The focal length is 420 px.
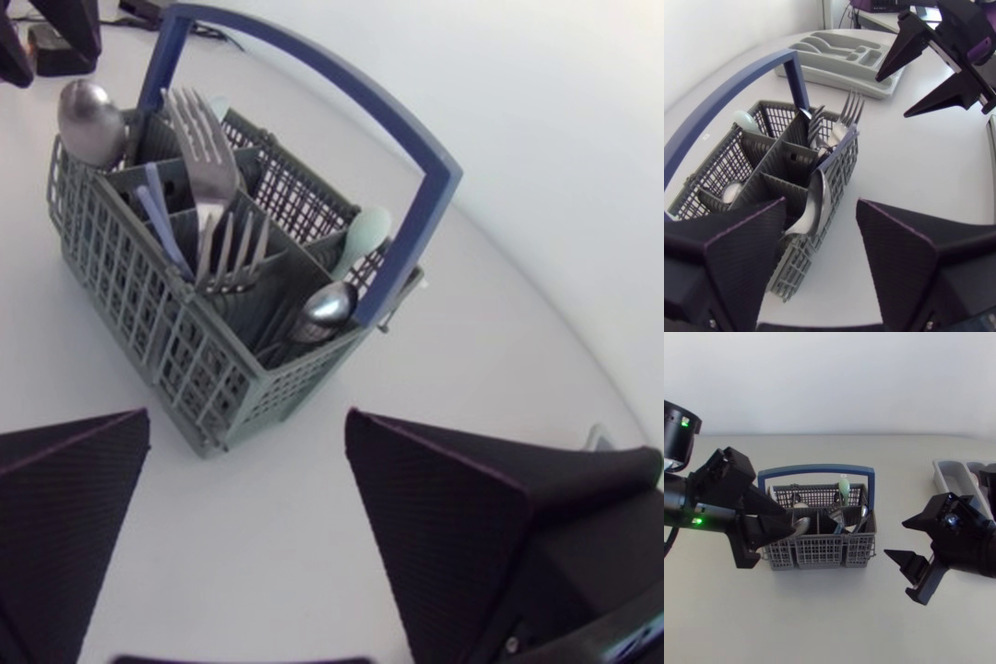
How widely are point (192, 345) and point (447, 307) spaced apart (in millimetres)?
360

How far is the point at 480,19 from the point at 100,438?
763mm

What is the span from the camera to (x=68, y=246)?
0.834ft

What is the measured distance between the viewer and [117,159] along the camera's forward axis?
0.568ft

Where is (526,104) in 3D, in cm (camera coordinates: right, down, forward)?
(33.1, -35.1, 55.2)

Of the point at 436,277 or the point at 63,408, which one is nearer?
the point at 63,408

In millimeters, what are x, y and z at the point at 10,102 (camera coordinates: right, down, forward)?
(-410, -307, 369)

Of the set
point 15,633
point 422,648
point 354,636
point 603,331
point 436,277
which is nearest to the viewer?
point 15,633

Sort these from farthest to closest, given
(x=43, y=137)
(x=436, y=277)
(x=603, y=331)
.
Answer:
(x=603, y=331) > (x=436, y=277) > (x=43, y=137)

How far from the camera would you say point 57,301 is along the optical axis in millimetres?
261

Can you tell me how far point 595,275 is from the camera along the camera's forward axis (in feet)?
1.94

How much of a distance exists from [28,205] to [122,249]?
0.20 metres

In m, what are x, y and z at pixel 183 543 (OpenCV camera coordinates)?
(-0.081, 0.126, 0.213)

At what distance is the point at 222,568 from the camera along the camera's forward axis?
0.21m

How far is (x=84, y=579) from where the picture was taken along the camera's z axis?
0.07 meters

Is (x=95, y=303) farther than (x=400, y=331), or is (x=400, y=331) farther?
(x=400, y=331)

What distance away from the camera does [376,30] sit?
63.9 centimetres

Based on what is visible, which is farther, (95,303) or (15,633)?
(95,303)

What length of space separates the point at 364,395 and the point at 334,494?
0.305 feet

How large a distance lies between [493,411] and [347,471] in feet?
0.64

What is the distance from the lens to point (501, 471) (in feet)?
0.19

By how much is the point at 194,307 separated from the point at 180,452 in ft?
0.39

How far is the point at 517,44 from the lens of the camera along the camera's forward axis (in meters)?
0.51
